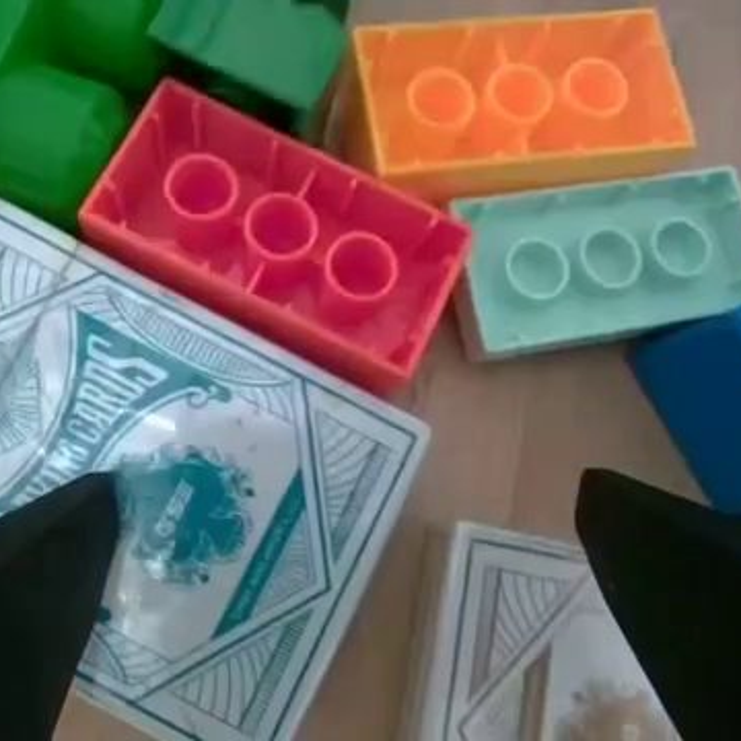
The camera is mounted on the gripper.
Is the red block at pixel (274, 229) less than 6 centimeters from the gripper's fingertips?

Yes.

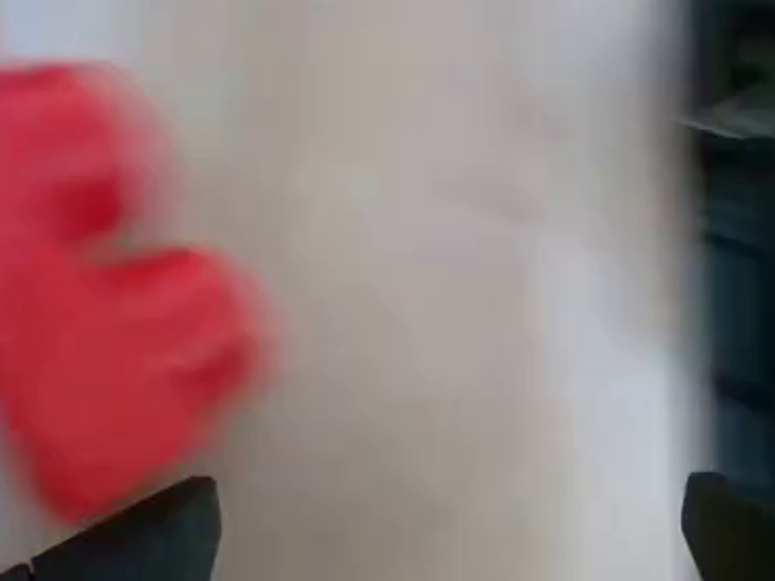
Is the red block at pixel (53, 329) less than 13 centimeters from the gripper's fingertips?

Yes.

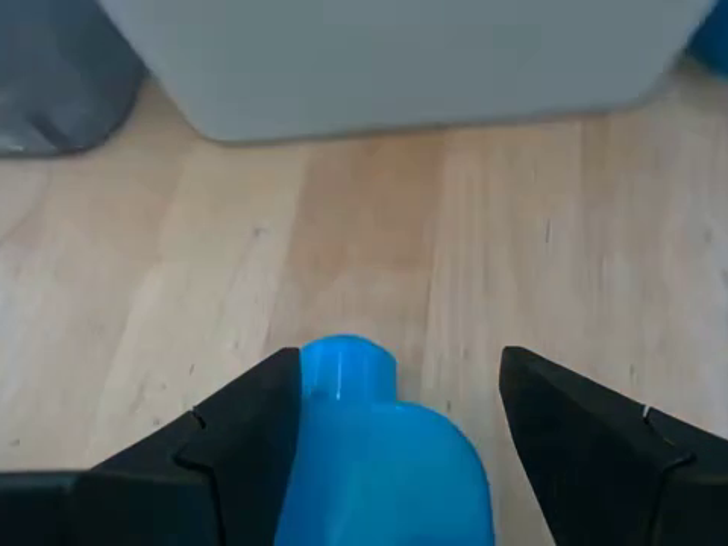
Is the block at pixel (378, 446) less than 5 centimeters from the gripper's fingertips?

Yes.

